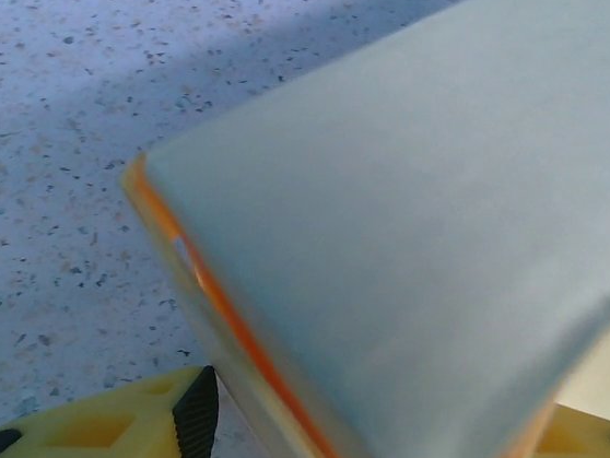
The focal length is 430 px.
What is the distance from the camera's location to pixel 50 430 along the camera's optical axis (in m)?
0.063

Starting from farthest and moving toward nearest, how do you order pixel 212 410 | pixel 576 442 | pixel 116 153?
pixel 116 153 → pixel 212 410 → pixel 576 442

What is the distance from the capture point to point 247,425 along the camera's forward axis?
4.91 inches

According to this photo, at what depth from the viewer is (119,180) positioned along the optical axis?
14.0 centimetres

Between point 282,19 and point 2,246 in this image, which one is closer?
point 2,246

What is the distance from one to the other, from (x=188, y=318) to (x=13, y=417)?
5.2cm

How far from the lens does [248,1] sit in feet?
0.578

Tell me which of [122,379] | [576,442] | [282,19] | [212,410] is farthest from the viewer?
[282,19]

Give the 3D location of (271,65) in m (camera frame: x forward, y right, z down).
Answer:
(0.169, -0.013, -0.065)

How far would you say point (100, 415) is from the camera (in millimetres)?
69

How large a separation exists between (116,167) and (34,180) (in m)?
0.025

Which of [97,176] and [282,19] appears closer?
[97,176]

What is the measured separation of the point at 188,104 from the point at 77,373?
96 mm

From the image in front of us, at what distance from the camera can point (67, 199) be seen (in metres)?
0.135

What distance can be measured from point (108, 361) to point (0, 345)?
0.029m

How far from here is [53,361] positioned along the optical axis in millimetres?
120

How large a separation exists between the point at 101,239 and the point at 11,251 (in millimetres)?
25

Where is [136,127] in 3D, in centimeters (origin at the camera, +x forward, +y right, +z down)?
(14.8, -5.9, -3.5)

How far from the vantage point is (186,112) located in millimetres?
154

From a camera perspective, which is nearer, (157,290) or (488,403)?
(488,403)

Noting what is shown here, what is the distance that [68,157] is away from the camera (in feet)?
0.457

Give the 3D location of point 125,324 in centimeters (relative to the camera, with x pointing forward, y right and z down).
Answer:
(12.7, -5.4, 2.9)

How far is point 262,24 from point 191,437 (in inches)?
6.14
